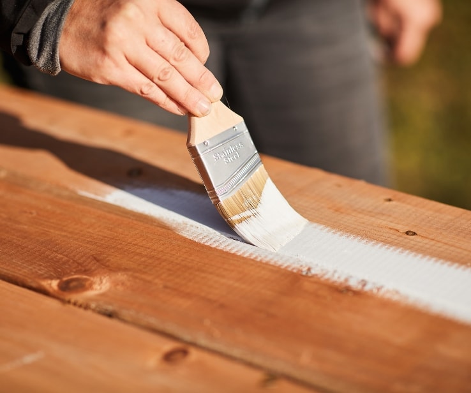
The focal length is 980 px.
> For a 0.07 metres opening, is the brush bristles narrow enough? Answer in JSON.
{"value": true}
> teleop here, will the paintbrush fit between the pads at 0.07 metres open? Answer in JSON.
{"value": true}
> Depth estimate for the paintbrush, please. Answer in m. Answer in JSON.
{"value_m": 0.797}
